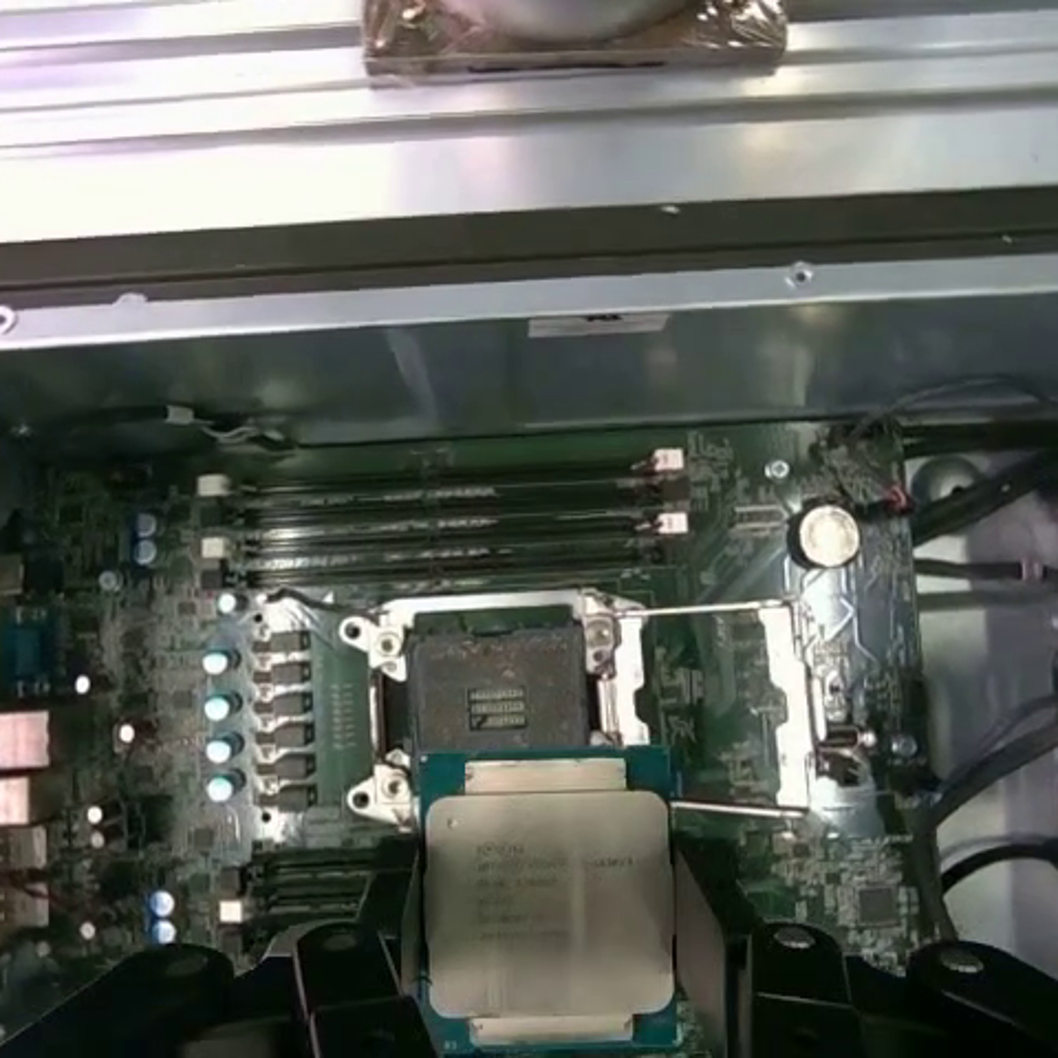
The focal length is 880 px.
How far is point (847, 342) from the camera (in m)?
0.211
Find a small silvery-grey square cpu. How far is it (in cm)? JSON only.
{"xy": [547, 887], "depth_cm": 15.3}
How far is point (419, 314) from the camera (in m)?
0.150
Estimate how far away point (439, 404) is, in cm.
25.4
